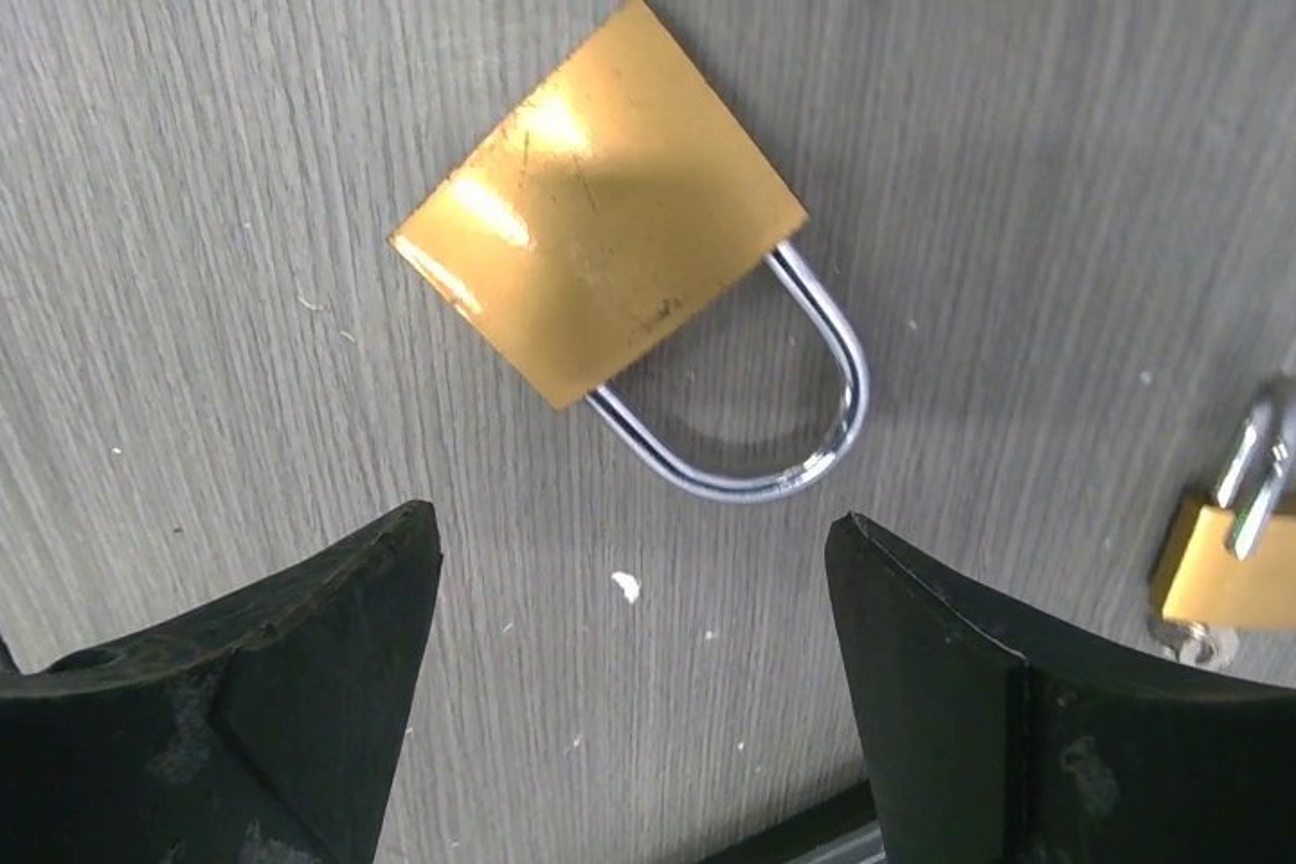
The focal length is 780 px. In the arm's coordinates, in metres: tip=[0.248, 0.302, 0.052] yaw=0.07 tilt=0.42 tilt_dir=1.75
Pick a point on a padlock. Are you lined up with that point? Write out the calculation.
Padlock: pixel (1260, 549)
Going straight down, the gripper lands at: (642, 435)
Error right in the picture ~ 0.140 m
Error up in the picture ~ -0.018 m
Picture right, in the arm's axes = (cos(yaw), sin(yaw)) = (cos(0.07), sin(0.07)) = (0.998, 0.070)
Picture up, in the arm's axes = (-sin(yaw), cos(yaw)) = (-0.070, 0.998)
Move = error right * picture right + error up * picture up = 0.140 * (0.998, 0.070) + (-0.018) * (-0.070, 0.998) = (0.141, -0.008) m
New position = tip + move = (0.248, 0.302) + (0.141, -0.008) = (0.389, 0.294) m
Length of the move = sqrt(0.141**2 + (-0.008)**2) = 0.141 m
Lined up (within 0.02 m)? 0.141 >= 0.02, so no
